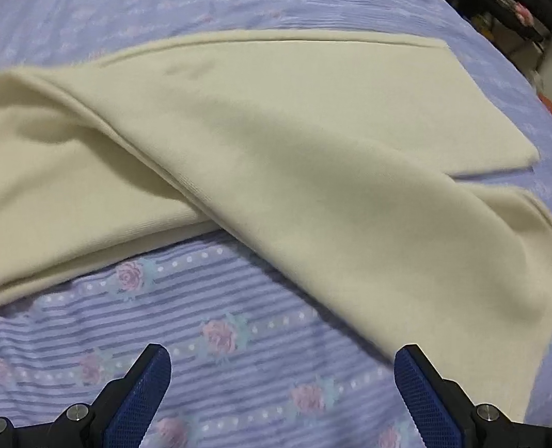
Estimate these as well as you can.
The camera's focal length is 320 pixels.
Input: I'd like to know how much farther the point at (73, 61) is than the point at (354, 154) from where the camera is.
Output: Roughly 7.9 centimetres
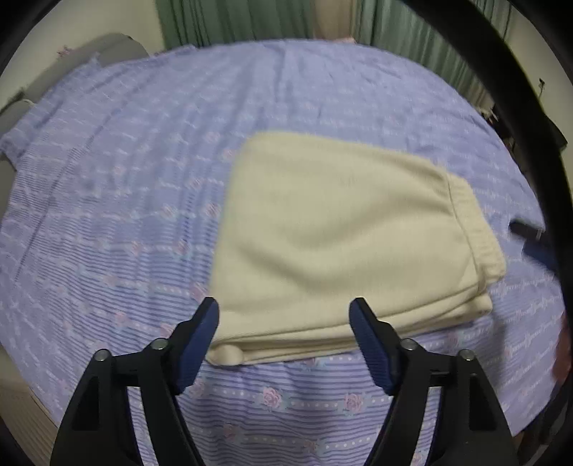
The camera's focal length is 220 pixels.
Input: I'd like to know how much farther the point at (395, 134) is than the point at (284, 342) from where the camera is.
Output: Roughly 16.5 centimetres
